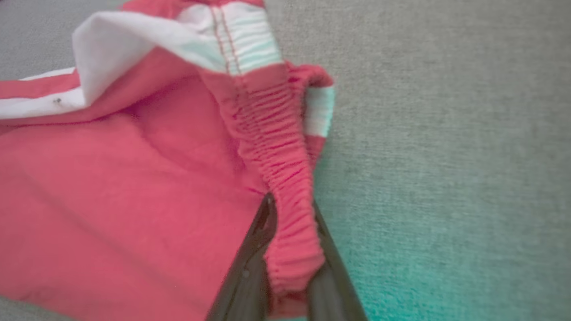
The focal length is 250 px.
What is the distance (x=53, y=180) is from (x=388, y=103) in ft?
0.57

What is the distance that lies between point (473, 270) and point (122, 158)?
16.1cm

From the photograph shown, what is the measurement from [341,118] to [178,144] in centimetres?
8.1

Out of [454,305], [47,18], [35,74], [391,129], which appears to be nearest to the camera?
[454,305]

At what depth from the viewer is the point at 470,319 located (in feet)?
0.27

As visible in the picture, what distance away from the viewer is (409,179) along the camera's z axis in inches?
4.08

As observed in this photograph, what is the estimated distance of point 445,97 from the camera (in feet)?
0.37

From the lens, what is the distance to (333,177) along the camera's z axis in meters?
0.11

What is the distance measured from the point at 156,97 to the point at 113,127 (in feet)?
0.09

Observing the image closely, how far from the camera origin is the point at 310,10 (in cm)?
15.1

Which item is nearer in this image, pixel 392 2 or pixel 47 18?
pixel 392 2

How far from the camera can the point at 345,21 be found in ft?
0.47

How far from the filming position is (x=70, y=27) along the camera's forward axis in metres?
0.21

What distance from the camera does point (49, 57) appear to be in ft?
0.64

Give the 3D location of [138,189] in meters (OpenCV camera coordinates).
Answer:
(-0.070, 0.014, 0.117)

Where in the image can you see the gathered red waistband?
(274,128)

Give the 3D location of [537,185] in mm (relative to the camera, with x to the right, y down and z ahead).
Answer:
(100, 10, 94)

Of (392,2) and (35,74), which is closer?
(392,2)
